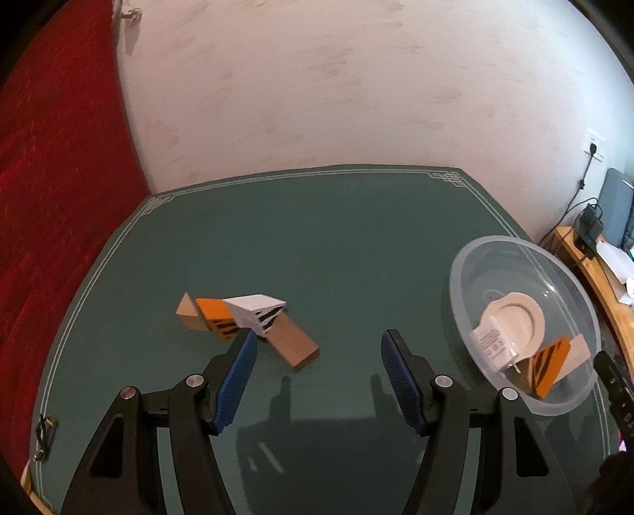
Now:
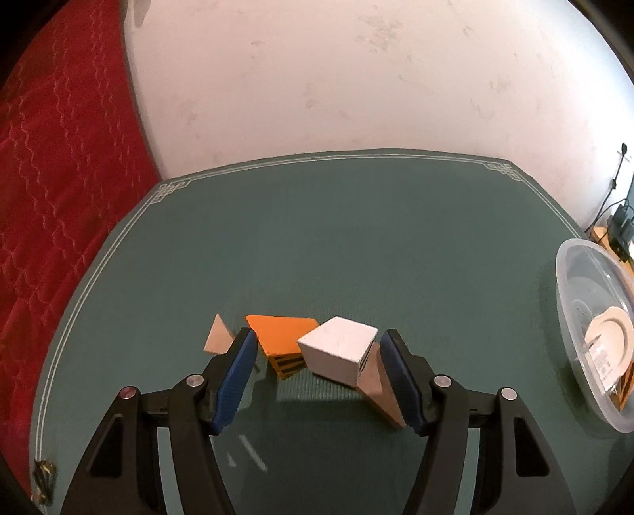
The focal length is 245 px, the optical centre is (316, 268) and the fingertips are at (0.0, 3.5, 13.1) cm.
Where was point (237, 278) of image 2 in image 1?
[204, 273]
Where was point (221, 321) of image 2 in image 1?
[188, 298]
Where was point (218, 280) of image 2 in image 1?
[191, 274]
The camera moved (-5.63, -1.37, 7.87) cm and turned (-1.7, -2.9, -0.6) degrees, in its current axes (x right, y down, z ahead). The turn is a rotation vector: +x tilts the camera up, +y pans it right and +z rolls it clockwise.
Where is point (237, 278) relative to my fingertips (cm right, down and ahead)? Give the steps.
Same point in image 1: (204, 273)
Lens distortion: too large to triangulate
Depth by eye ≈ 21.2 cm
Right of the camera ≈ -7.1 cm
Down from the camera ≈ 0.9 cm
Offset = (right, down, depth) − fingertips = (-7.1, 0.9, 21.2) − (0.0, 3.5, 13.1) = (-7.1, -2.6, 8.1) cm
Would closing now pinch that exact spot? no
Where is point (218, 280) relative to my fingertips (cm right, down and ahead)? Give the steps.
Same point in image 1: (191, 274)
Lens distortion: small
Without the rotation = (191, 274) rotated by (1.7, 2.9, 0.6) degrees = (206, 265)
Shift in y = 265 − 280 = -15 px
Pixels from centre = 265 − 268 = -3 px
Depth = (focal length × move down − pixels from centre × move ahead) / shift = (245 × (-1.37) − (-3) × 7.87) / (-15) = (-335.65 − (-23.61)) / (-15) = -312.04 / (-15) = 20.8 cm
Right of the camera ≈ -8.9 cm
Down from the camera ≈ 1.1 cm
Offset = (right, down, depth) − fingertips = (-8.9, 1.1, 20.8) − (0.0, 3.5, 13.1) = (-8.9, -2.4, 7.7) cm
Would closing now pinch that exact spot? no
